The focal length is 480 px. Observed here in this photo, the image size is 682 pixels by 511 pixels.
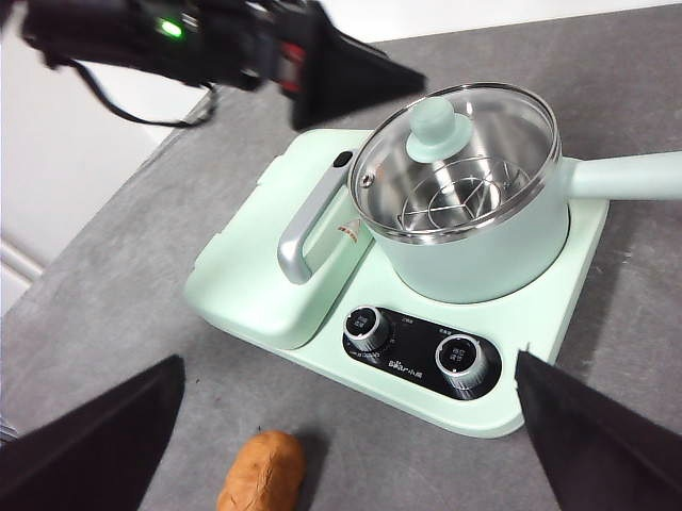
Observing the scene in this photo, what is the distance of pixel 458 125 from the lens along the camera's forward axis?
1.090 ft

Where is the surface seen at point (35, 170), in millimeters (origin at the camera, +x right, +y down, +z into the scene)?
(-893, -237, 1372)

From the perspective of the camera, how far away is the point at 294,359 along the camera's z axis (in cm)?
43.3

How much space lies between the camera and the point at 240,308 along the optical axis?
43.8 centimetres

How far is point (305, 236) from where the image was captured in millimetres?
414

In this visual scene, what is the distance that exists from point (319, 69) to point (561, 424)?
9.49 inches

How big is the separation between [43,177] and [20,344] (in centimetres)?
85.1

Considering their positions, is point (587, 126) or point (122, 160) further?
point (122, 160)

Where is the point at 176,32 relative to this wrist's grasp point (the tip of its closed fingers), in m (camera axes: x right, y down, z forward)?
(-0.095, -0.150, 0.138)

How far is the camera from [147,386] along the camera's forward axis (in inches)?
4.06

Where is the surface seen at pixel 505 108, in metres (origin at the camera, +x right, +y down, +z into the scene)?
(0.118, -0.110, 0.365)

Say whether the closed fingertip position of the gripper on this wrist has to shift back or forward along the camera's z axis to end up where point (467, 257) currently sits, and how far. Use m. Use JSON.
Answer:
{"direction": "forward", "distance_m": 0.208}

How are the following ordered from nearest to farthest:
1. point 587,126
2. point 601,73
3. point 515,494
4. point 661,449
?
1. point 661,449
2. point 515,494
3. point 587,126
4. point 601,73

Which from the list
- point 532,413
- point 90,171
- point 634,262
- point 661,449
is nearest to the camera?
point 661,449

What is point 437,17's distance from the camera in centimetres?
75.5

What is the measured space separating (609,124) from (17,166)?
1.46 meters

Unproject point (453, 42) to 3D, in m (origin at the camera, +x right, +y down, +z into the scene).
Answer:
(0.158, -0.324, 0.737)

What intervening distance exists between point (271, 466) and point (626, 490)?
34.0 cm

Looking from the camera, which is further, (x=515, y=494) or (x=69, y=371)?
(x=69, y=371)

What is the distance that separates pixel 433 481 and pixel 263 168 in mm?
523

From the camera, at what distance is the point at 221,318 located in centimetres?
45.6

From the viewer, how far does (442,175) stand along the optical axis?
0.36m

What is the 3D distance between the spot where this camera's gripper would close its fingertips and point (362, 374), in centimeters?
26.7

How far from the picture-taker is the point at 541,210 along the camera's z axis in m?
0.33

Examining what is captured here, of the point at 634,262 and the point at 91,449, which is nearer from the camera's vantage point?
the point at 91,449

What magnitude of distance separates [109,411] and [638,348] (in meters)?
0.38

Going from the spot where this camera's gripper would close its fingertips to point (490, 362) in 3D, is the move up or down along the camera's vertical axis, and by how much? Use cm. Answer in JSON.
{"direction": "down", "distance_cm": 4.7}
